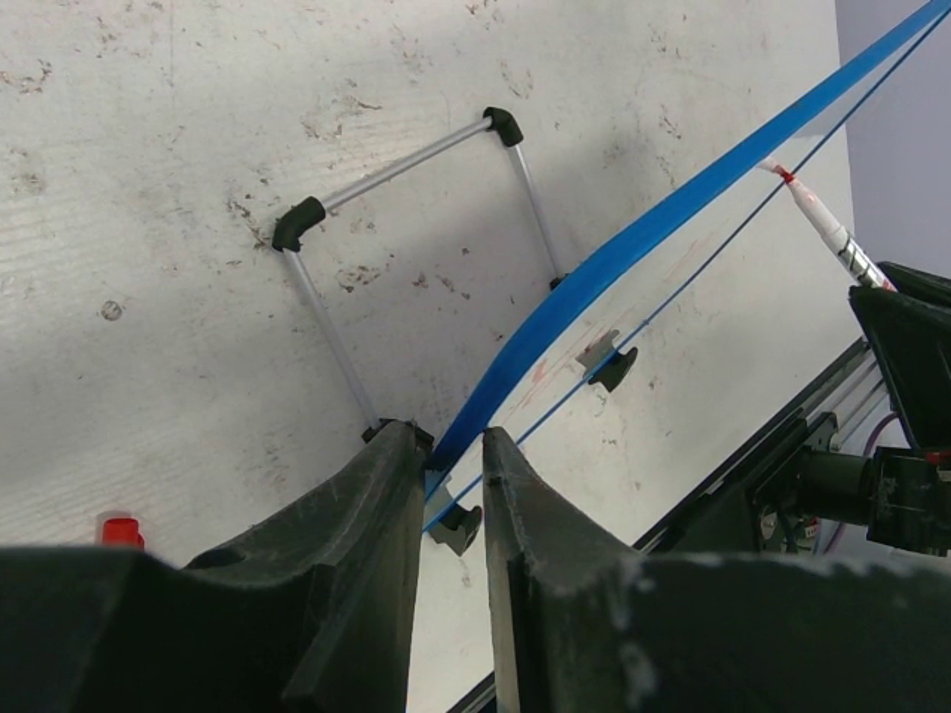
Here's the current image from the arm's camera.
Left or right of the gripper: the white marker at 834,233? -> right
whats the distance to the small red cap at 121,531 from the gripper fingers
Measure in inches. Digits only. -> 5.6
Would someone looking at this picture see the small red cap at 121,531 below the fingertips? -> yes
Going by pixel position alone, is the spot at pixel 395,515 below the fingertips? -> yes
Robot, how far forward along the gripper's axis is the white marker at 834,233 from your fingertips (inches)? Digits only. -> 5.6
